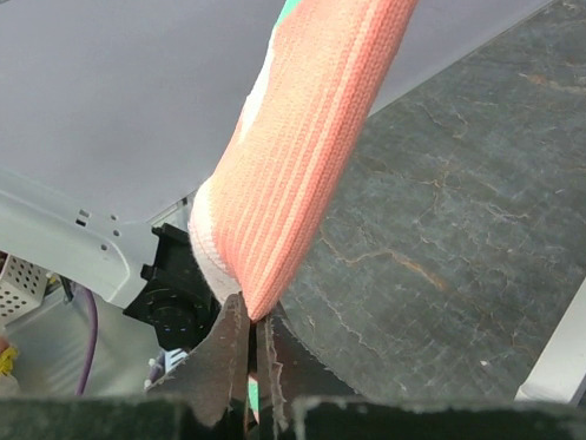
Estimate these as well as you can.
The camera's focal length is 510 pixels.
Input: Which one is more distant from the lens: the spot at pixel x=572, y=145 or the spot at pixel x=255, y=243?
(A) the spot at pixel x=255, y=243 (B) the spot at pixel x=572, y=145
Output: (B) the spot at pixel x=572, y=145
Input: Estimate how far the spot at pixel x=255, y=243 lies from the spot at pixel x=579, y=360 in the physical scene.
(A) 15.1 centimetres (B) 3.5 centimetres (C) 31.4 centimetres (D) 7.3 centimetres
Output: (C) 31.4 centimetres
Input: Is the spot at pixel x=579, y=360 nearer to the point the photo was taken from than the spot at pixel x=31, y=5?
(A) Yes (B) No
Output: (A) Yes
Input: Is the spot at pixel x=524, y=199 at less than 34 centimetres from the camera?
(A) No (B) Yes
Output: (A) No
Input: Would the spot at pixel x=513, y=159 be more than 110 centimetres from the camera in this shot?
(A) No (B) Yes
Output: (A) No
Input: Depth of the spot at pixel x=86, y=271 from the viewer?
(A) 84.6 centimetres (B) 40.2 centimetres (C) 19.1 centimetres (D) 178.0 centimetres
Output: (B) 40.2 centimetres
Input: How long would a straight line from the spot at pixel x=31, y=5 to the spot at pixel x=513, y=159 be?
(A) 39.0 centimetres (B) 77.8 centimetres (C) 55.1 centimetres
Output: (C) 55.1 centimetres
